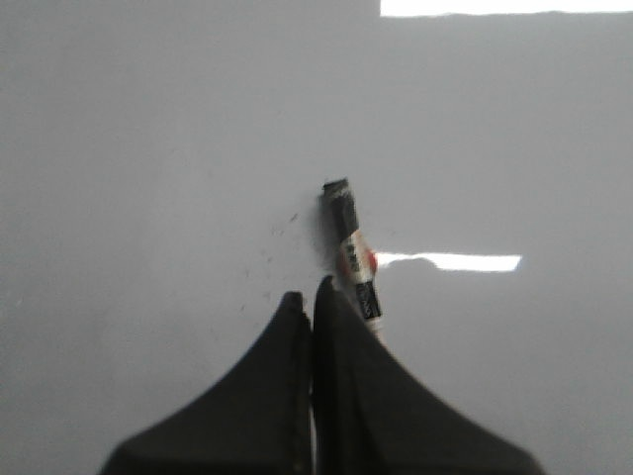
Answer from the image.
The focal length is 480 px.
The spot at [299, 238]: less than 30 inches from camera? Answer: Yes
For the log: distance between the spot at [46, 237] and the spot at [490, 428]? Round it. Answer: Approx. 15 inches
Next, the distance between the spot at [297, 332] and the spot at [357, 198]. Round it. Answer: Approx. 12 inches
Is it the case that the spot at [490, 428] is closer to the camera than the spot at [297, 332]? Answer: No
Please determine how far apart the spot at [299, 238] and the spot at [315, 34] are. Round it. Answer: Approx. 7 inches
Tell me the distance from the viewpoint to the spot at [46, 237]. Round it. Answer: Approx. 16 inches
